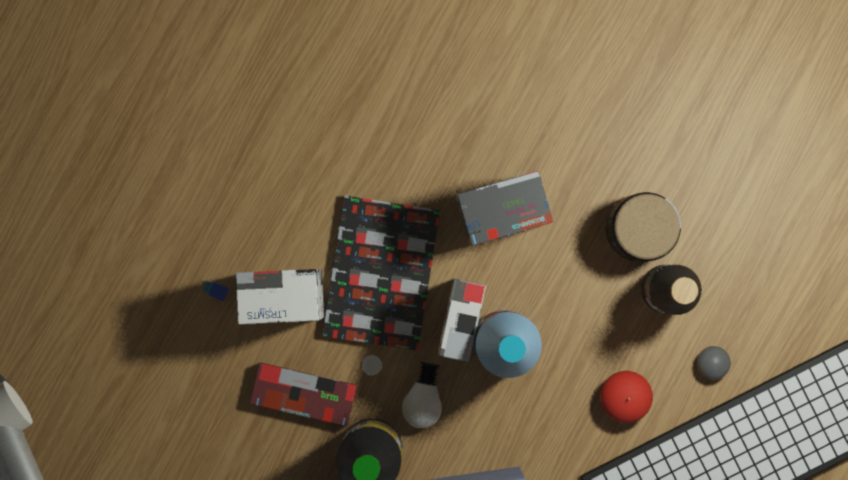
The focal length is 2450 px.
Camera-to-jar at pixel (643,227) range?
~2.91 metres

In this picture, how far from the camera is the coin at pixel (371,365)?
~3.03 metres

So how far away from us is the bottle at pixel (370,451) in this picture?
~2.79 metres

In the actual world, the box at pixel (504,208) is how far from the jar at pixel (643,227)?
~0.17 metres

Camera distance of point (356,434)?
~2.84 metres

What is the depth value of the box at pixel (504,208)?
~2.86 metres

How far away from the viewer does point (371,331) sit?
~3.01 metres

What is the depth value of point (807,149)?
~3.03 metres

